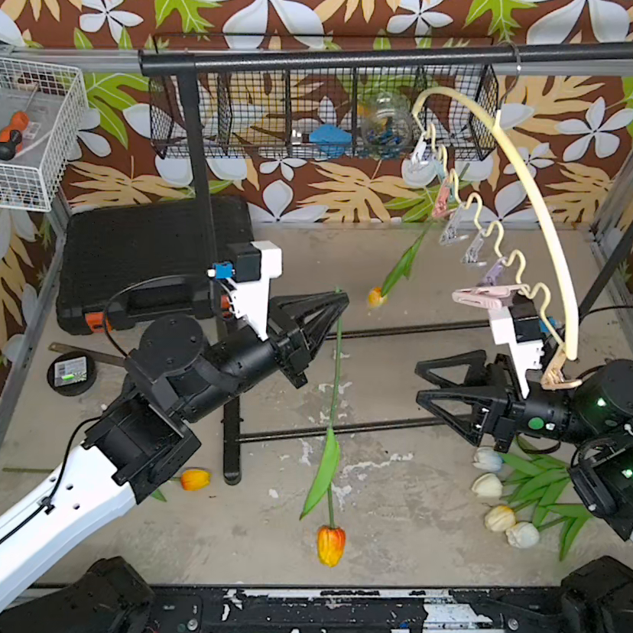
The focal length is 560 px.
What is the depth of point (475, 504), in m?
0.864
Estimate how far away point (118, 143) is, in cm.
110.0
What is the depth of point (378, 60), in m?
0.514
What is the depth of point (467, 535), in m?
0.838
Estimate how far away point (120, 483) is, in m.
0.481
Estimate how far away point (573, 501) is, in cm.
86.4
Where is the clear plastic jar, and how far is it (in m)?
(387, 128), 0.989 m
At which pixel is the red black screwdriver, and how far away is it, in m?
(9, 141), 0.813 m
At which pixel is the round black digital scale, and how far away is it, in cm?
(78, 374), 97.6 cm
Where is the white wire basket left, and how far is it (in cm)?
(2, 132), 81.5 cm
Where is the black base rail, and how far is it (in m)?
(79, 622), 0.585 m
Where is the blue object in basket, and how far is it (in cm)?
(329, 138), 96.5 cm
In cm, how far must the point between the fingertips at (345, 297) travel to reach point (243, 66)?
25.2
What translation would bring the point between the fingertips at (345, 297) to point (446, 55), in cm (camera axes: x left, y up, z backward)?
-8.8, 22.6, 8.4
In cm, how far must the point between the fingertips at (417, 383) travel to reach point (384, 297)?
30.7
